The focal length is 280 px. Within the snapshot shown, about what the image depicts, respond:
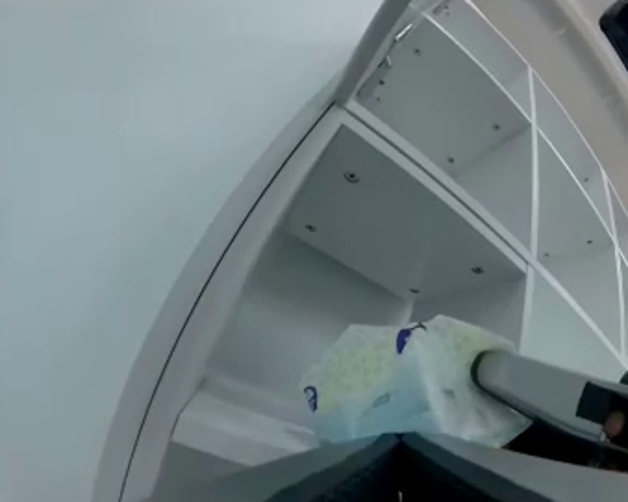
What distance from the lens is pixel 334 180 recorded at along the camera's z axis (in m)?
0.285

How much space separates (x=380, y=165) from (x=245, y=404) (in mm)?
330

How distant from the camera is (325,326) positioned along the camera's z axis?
1.342 ft

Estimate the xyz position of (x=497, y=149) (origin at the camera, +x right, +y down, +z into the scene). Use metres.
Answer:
(0.343, -0.215, 0.463)

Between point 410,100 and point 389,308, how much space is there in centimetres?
39.8

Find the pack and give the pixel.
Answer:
(389, 384)

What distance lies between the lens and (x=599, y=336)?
28.6 centimetres

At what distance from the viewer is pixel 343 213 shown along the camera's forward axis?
1.073 feet

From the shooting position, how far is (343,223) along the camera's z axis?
1.122ft

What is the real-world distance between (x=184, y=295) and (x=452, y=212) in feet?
0.750

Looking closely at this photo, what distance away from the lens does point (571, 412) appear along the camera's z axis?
8.1 cm

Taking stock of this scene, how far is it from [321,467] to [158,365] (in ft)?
0.342

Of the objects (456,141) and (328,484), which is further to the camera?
(456,141)

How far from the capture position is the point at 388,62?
26.6cm

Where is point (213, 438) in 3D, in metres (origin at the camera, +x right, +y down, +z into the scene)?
(-0.058, 0.095, 0.130)

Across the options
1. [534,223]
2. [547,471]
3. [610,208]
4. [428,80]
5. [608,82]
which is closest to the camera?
[547,471]

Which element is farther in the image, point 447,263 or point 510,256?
point 447,263

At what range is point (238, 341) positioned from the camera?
1.222 ft
